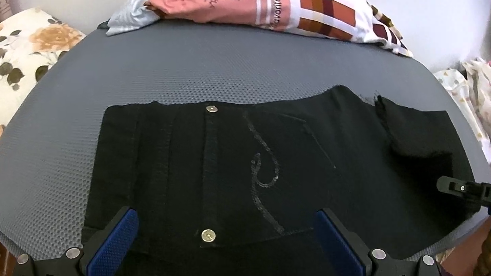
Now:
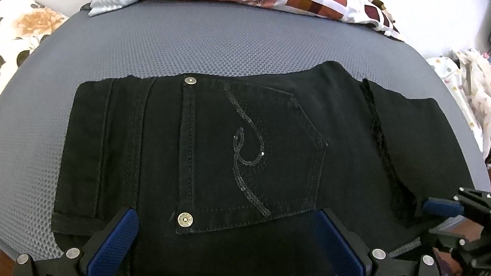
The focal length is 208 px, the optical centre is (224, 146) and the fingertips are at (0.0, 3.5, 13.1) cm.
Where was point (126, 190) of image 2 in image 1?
[155, 208]
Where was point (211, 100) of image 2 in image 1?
[231, 127]
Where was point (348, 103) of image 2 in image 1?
[356, 125]
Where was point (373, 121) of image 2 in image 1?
[382, 140]
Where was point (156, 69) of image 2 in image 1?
[176, 93]
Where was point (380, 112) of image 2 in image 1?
[392, 127]
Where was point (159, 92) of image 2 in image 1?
[184, 119]
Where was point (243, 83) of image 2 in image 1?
[260, 111]
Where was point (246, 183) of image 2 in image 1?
[262, 203]
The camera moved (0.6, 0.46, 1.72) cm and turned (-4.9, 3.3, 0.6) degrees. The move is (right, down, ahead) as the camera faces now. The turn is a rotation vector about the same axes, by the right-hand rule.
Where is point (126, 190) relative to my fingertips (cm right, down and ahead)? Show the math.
Match in image 1: (155, 208)
Lens distortion: too large to triangulate
Estimated depth: about 12.5 cm
Right of the camera: about -6.6 cm
Down from the camera: about 2.9 cm
Offset = (right, down, depth) - fingertips = (-6.6, 2.9, 12.5) - (0.0, 3.5, 13.1) = (-6.6, -0.6, -0.6) cm
Is that point where the fingertips would close? no
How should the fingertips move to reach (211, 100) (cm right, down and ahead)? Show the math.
Match in image 1: (231, 127)
Lens distortion: small
Without the rotation = (231, 127) rotated by (4.9, -3.3, -0.6) degrees = (219, 109)
Disparity in y = 109 - 100 = 9 px, too small to triangulate
Estimated depth: about 16.5 cm
Right of the camera = (x - centre x) * depth / focal length = (211 - 224) * 16.5 / 208 = -1.0 cm
Down from the camera = (y - centre y) * depth / focal length = (100 - 146) * 16.5 / 208 = -3.6 cm
Offset = (right, down, depth) - fingertips = (-1.0, -3.6, 16.5) - (0.0, 3.5, 13.1) = (-1.0, -7.1, 3.4) cm
Is that point where the fingertips would close? no
